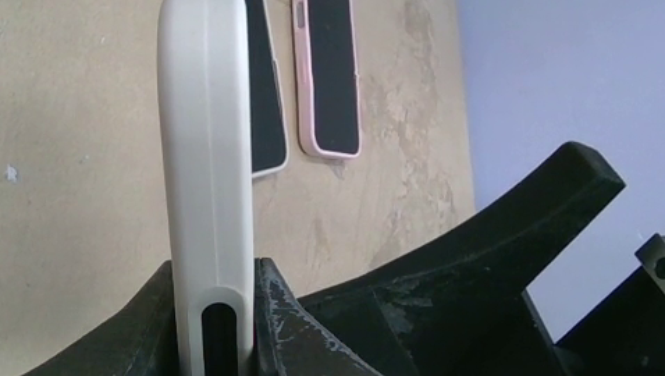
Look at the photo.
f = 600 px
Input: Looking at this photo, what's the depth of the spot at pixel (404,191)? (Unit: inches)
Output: The z-distance from the camera to the spot at pixel (404,191) is 22.6 inches.
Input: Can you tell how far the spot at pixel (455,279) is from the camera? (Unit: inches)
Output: By my estimate, the spot at pixel (455,279) is 7.5 inches from the camera.
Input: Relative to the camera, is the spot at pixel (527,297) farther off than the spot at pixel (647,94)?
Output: nope
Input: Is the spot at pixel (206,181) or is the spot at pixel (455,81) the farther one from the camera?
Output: Of the spot at pixel (206,181) and the spot at pixel (455,81), the one sitting further away is the spot at pixel (455,81).
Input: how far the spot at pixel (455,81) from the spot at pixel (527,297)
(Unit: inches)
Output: A string stretched from the spot at pixel (455,81) to the spot at pixel (527,297) would measure 22.5 inches.
